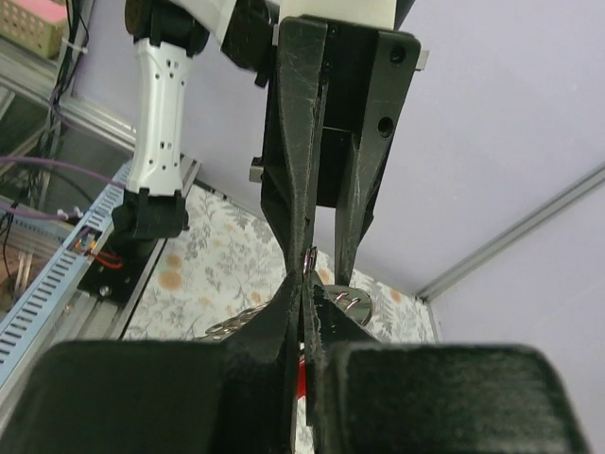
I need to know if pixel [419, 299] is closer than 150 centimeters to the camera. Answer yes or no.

Yes.

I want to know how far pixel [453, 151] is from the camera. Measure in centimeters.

Maybe 78.8 centimeters.

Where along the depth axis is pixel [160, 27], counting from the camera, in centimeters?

44.5 centimeters, roughly.

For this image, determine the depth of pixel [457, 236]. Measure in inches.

I'd say 37.3 inches.

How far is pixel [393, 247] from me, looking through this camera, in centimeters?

Its depth is about 98.2 centimeters.

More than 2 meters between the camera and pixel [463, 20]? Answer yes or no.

No.

